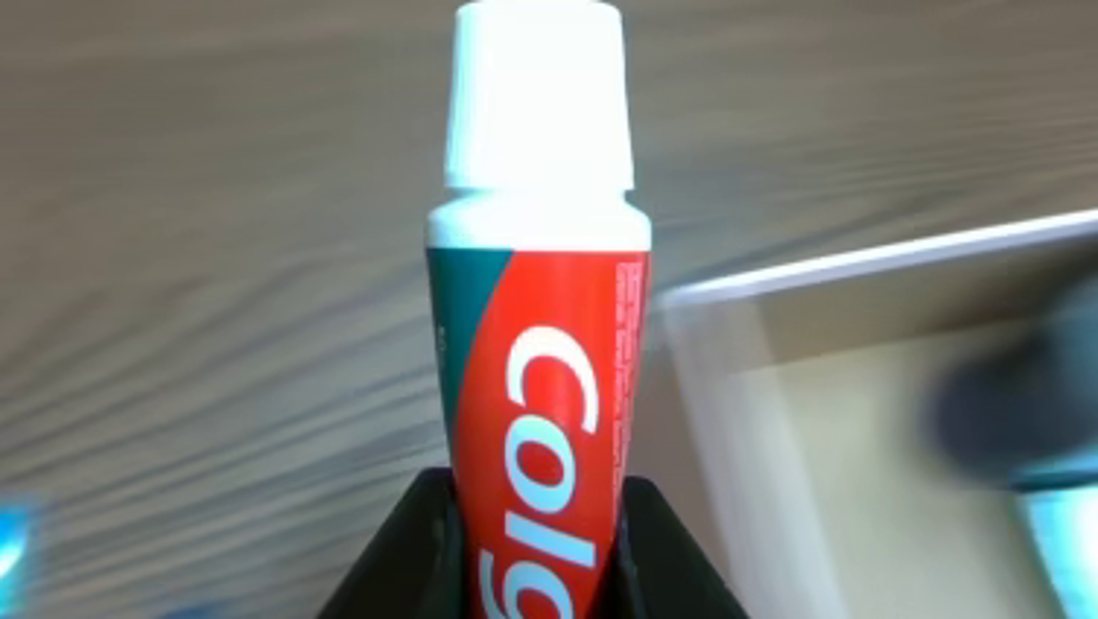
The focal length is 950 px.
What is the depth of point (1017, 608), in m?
0.290
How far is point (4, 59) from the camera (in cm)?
33.1
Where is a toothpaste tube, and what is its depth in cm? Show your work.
Position in the image: (535, 235)
Endpoints: (439, 348), (638, 348)
Span in the image = 638 − 439 = 199 px
Physical span ≈ 1.7 cm
Distance from the camera = focal length × physical span ÷ span in the image = 950 × 1.7 ÷ 199 = 8.1 cm
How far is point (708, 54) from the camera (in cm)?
36.9
